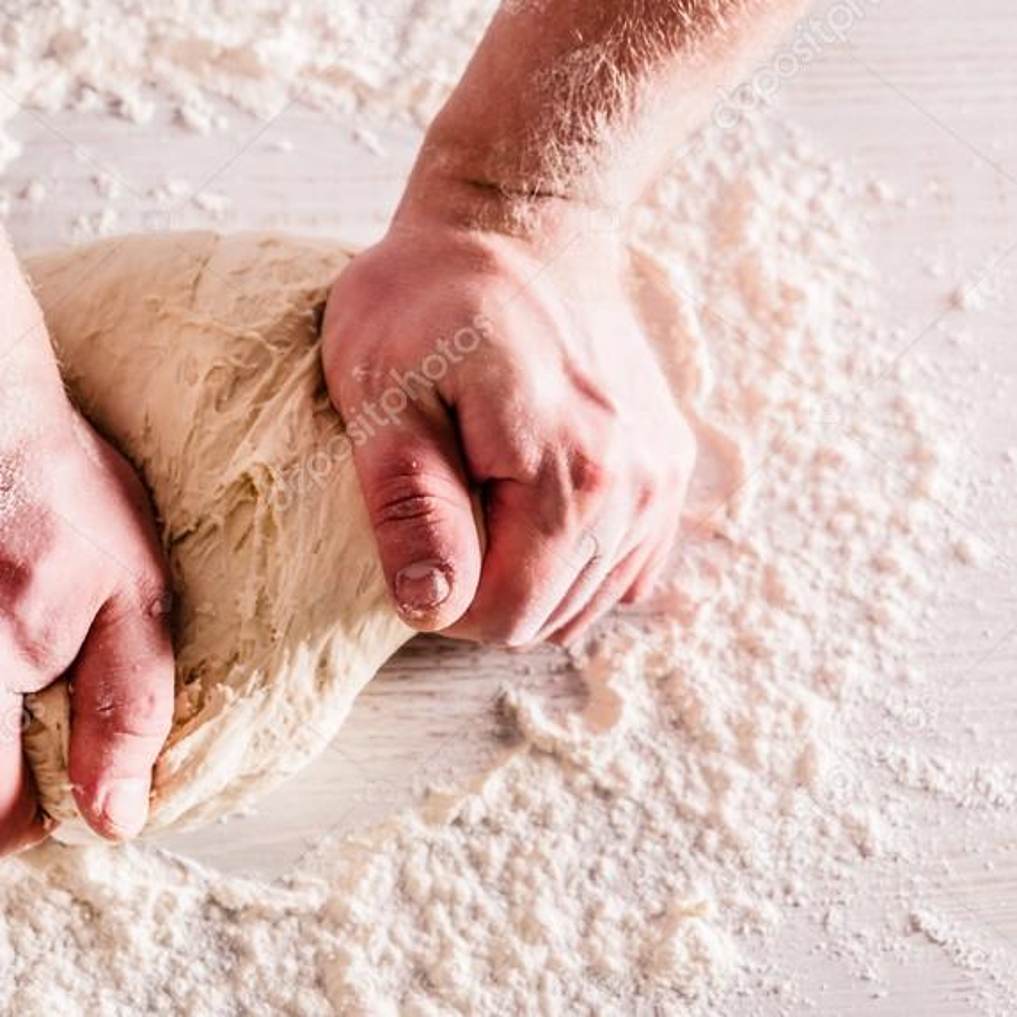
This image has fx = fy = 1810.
Input: Range to the ball of dough, in cm? Round it. Answer in a sentence.
Output: In camera coordinates, the ball of dough has a depth of 70 centimeters.
